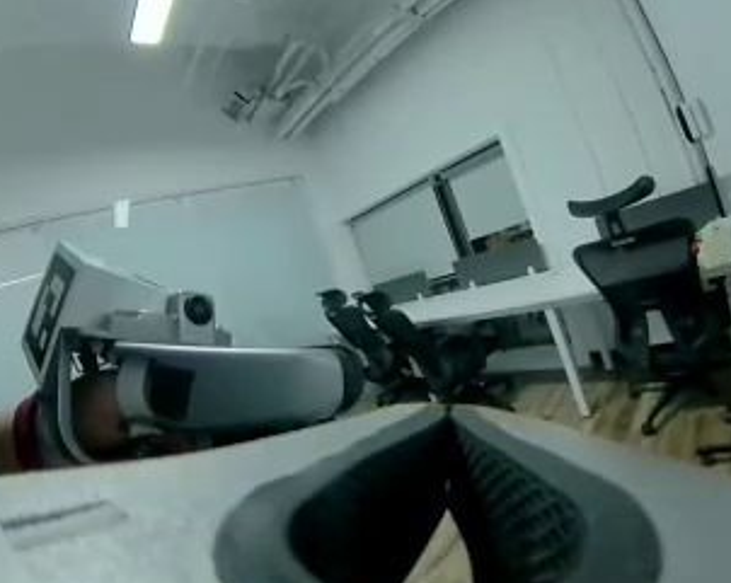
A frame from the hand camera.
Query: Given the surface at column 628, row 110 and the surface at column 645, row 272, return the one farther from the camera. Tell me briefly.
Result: The surface at column 628, row 110, by depth.
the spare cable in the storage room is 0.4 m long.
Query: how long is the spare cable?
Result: 0.4 m
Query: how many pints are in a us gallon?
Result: there are 8 pints in a us gallon.
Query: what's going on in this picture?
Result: it's a tilted wide-angle view of an office with black mesh chairs, white desks and a wood floor, with dark gripper fingers at the bottom and a grey device with a camera on it at the left.
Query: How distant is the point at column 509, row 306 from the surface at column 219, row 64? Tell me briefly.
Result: About 3.76 m, straight-line.
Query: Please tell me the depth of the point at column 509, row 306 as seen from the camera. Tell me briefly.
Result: The point at column 509, row 306 sits about 2.04 m away.
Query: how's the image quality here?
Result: a bit blurry, with a cool greenish tint
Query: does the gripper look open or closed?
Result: closed, or nearly so, at the tips
